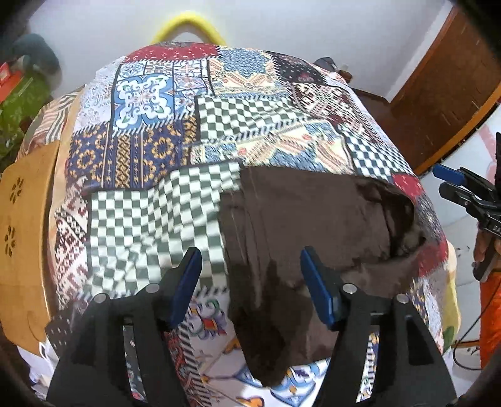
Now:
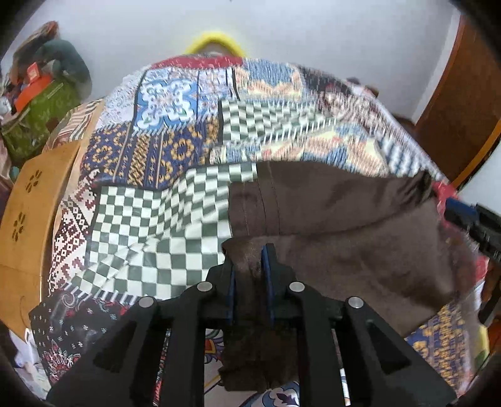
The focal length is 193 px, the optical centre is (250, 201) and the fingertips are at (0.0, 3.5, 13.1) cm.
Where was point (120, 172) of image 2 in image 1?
[107, 177]
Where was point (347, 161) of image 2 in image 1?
[315, 159]
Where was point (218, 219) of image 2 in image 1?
[207, 221]
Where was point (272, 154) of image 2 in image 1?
[247, 152]
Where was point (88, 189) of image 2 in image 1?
[79, 198]
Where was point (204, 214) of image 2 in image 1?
[193, 217]
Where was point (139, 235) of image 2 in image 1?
[133, 235]
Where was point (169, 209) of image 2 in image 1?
[158, 208]
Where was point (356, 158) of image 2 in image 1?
[324, 155]
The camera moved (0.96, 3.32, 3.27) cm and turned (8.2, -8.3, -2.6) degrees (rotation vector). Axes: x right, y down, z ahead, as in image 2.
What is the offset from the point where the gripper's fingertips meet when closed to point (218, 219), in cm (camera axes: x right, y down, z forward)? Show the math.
In image 1: (207, 221)
Lens distortion: small
Without the rotation = (207, 221) rotated by (-8.2, 8.3, 2.6) degrees = (233, 247)
Parallax in y = 247 - 219 = 28 px
Pixels from centre = 247 - 201 = 46 px
Depth = (focal length · move down - pixels from centre · move ahead) / parallax = (193 · 3.32 - 46 · 3.27) / 28 = (640.76 - 150.42) / 28 = 490.34 / 28 = 17.5 cm
Right of the camera = (x - centre x) · depth / focal length = (218 - 250) · 17.5 / 193 = -2.9 cm
Down from the camera = (y - centre y) · depth / focal length = (219 - 201) · 17.5 / 193 = 1.6 cm
From the fingertips = (right, down, depth) - fingertips = (-2.9, 1.6, 17.5) - (0.0, 3.5, 13.1) = (-2.9, -1.9, 4.4) cm
Would the fingertips close on that exact spot? no
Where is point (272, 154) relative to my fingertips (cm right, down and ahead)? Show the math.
In image 1: (247, 152)
Lens distortion: small
Without the rotation = (247, 152) rotated by (-8.2, 8.3, 2.6) degrees = (276, 181)
Parallax in y = 181 - 154 = 27 px
Pixels from centre = 181 - 201 = -20 px
Depth = (focal length · move down - pixels from centre · move ahead) / parallax = (193 · 3.32 - (-20) · 3.27) / 27 = (640.76 - (-65.4)) / 27 = 706.16 / 27 = 26.2 cm
Right of the camera ≈ 2.9 cm
Down from the camera ≈ -6.6 cm
From the fingertips = (right, down, depth) - fingertips = (2.9, -6.6, 26.2) - (0.0, 3.5, 13.1) = (2.9, -10.1, 13.1) cm
Would the fingertips close on that exact spot? no
